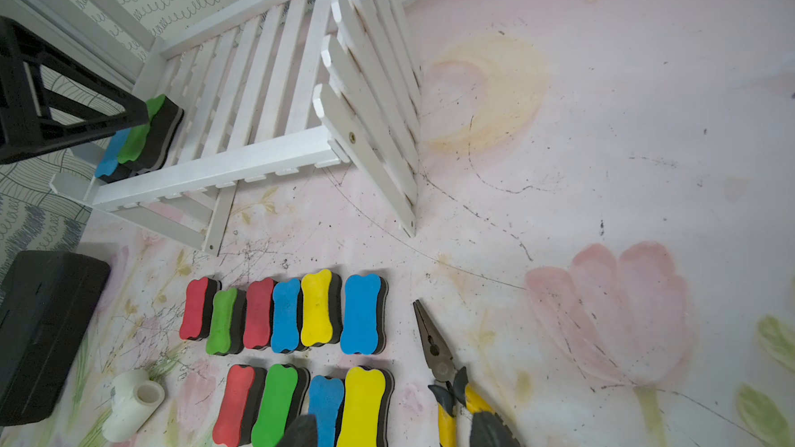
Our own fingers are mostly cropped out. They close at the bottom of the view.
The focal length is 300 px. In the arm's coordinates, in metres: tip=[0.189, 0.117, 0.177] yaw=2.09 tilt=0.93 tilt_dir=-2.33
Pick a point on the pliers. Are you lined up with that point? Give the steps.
Pliers: pixel (458, 391)
Spot straight below the gripper: (470, 411)
Offset right in the image ≈ -0.006 m
Offset up in the image ≈ 0.014 m
Image right, in the arm's axes = (cos(yaw), sin(yaw)) = (cos(2.09), sin(2.09)) = (-0.496, 0.868)
Image up, in the arm's axes = (-sin(yaw), cos(yaw)) = (-0.868, -0.496)
Move = offset right × image right + offset up × image up = -0.006 × (-0.496, 0.868) + 0.014 × (-0.868, -0.496) = (-0.009, -0.012) m
Target = tip + move = (0.189, 0.117) + (-0.009, -0.012) = (0.180, 0.105) m
Length of the move = √((-0.009)² + (-0.012)²) = 0.015 m
Lined up (within 0.02 m)? 0.015 < 0.02, so yes
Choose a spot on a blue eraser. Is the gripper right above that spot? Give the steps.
Blue eraser: pixel (363, 338)
Spot straight below the gripper: (470, 411)
Offset right in the image ≈ -0.088 m
Offset up in the image ≈ 0.056 m
Image right, in the arm's axes = (cos(yaw), sin(yaw)) = (cos(2.09), sin(2.09)) = (-0.496, 0.868)
Image up, in the arm's axes = (-sin(yaw), cos(yaw)) = (-0.868, -0.496)
Move = offset right × image right + offset up × image up = -0.088 × (-0.496, 0.868) + 0.056 × (-0.868, -0.496) = (-0.005, -0.104) m
Target = tip + move = (0.189, 0.117) + (-0.005, -0.104) = (0.184, 0.013) m
Length of the move = √((-0.005)² + (-0.104)²) = 0.104 m
Lined up (within 0.02 m)? 0.104 ≥ 0.02, so no
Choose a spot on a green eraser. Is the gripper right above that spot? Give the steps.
Green eraser: pixel (288, 379)
Spot straight below the gripper: (470, 411)
Offset right in the image ≈ -0.168 m
Offset up in the image ≈ 0.024 m
Image right, in the arm's axes = (cos(yaw), sin(yaw)) = (cos(2.09), sin(2.09)) = (-0.496, 0.868)
Image up, in the arm's axes = (-sin(yaw), cos(yaw)) = (-0.868, -0.496)
Move = offset right × image right + offset up × image up = -0.168 × (-0.496, 0.868) + 0.024 × (-0.868, -0.496) = (0.062, -0.158) m
Target = tip + move = (0.189, 0.117) + (0.062, -0.158) = (0.251, -0.041) m
Length of the move = √(0.062² + (-0.158)²) = 0.170 m
Lined up (within 0.02 m)? 0.170 ≥ 0.02, so no
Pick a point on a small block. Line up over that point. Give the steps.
Small block: pixel (201, 290)
Spot straight below the gripper: (470, 411)
Offset right in the image ≈ -0.317 m
Offset up in the image ≈ 0.125 m
Image right, in the arm's axes = (cos(yaw), sin(yaw)) = (cos(2.09), sin(2.09)) = (-0.496, 0.868)
Image up, in the arm's axes = (-sin(yaw), cos(yaw)) = (-0.868, -0.496)
Move = offset right × image right + offset up × image up = -0.317 × (-0.496, 0.868) + 0.125 × (-0.868, -0.496) = (0.049, -0.337) m
Target = tip + move = (0.189, 0.117) + (0.049, -0.337) = (0.238, -0.220) m
Length of the move = √(0.049² + (-0.337)²) = 0.341 m
Lined up before the move (within 0.02 m)? 0.341 ≥ 0.02, so no
